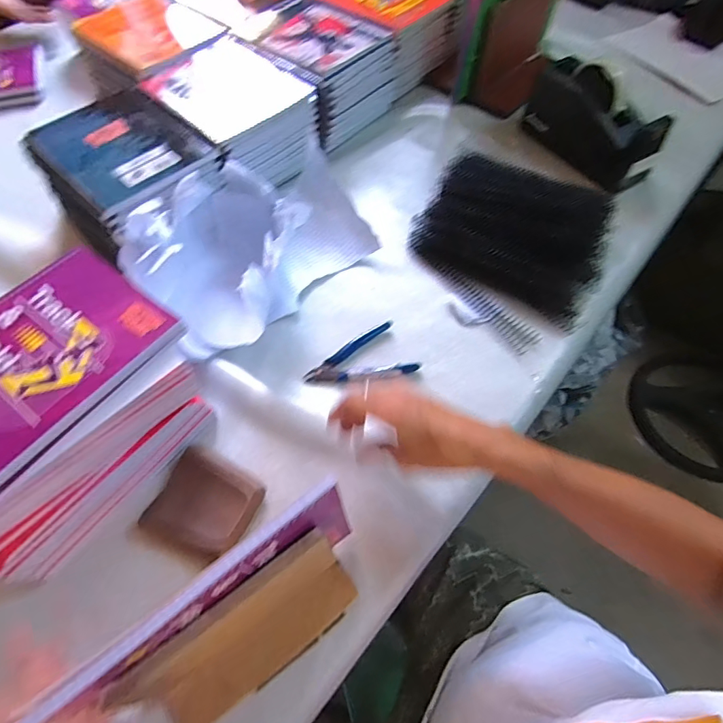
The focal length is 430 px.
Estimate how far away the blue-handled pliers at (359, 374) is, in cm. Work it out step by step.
Edges: (304, 375), (391, 326)
Actual size across the view: about 11.4 cm
Apparent size = sqrt((391 - 304)^2 + (375 - 326)^2) = 100 px
Depth = focal length * actual size / apparent size = 430 * 11.4 / 100 = 49.0 cm
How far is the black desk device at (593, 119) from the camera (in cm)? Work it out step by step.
Edges: (532, 88), (648, 174)
Actual size across the view: about 21.3 cm
Apparent size = sqrt((648 - 532)^2 + (174 - 88)^2) = 144 px
Depth = focal length * actual size / apparent size = 430 * 21.3 / 144 = 63.6 cm
